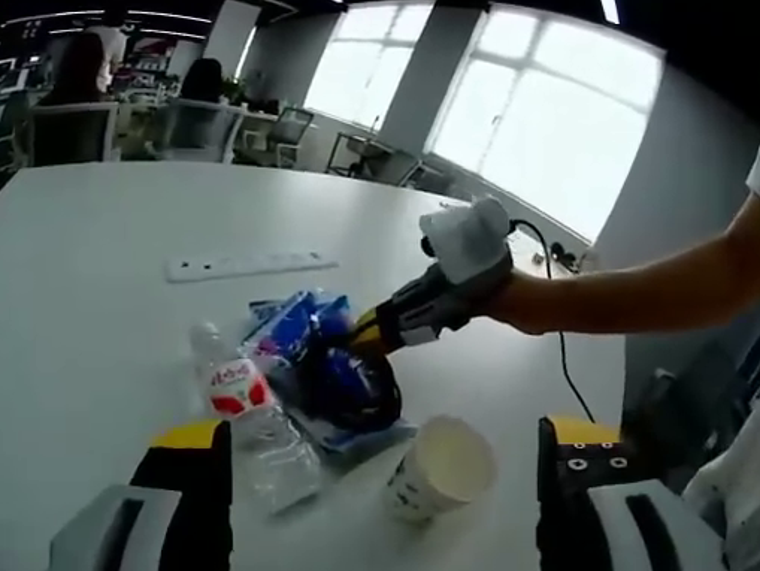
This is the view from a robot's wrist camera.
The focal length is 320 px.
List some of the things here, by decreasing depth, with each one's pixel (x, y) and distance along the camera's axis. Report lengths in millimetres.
1. office chair: [279, 147]; 2473 mm
2. office chair: [420, 177]; 2332 mm
3. office chair: [191, 129]; 1351 mm
4. white power strip: [206, 266]; 399 mm
5. white paper cup: [448, 464]; 188 mm
6. clear plastic bottle: [282, 470]; 186 mm

